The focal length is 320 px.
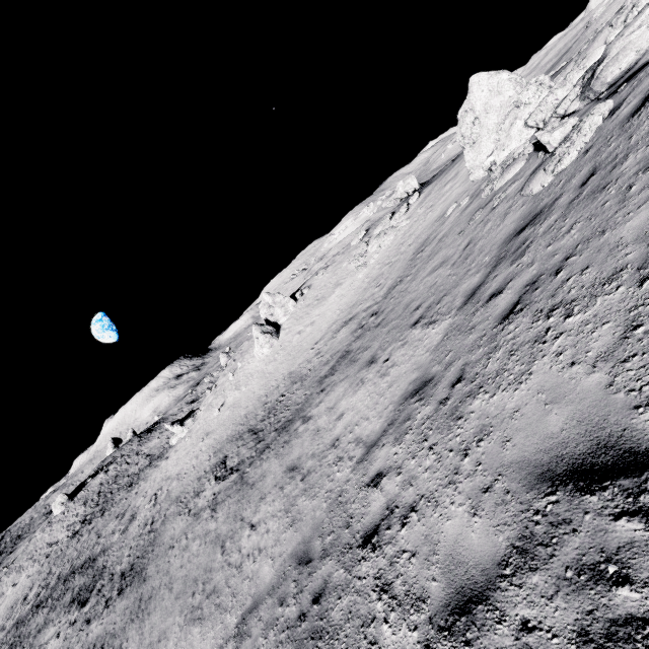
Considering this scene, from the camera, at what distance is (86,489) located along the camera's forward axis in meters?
50.3

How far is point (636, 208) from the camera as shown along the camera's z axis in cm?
405

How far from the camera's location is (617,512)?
2.40 meters

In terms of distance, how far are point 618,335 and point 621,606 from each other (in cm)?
230

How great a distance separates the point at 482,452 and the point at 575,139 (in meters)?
6.83

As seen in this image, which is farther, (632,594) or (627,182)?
(627,182)

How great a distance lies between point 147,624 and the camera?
11.2 m

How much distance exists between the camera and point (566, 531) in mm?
2635

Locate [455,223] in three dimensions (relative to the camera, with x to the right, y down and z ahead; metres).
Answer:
(5.27, -4.05, 13.02)

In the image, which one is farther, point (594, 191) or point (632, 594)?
point (594, 191)

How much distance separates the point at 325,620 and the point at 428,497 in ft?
8.12

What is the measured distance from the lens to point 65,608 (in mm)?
21094

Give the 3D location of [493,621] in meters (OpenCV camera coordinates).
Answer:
(1.43, 2.51, 2.75)

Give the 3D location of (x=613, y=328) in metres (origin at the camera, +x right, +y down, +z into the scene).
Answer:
(2.97, 0.04, 3.34)

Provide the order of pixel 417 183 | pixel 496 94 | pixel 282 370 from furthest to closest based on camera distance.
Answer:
pixel 417 183
pixel 282 370
pixel 496 94

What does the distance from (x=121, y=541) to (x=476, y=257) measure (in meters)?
29.7

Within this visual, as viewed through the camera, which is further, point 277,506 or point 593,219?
point 277,506

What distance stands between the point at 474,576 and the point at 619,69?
32.7 ft

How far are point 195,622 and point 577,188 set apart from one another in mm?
13460

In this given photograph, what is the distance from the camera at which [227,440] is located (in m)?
22.3

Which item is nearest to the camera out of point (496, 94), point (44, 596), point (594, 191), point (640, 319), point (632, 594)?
point (632, 594)

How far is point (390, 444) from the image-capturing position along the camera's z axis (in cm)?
634

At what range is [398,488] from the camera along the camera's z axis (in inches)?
206
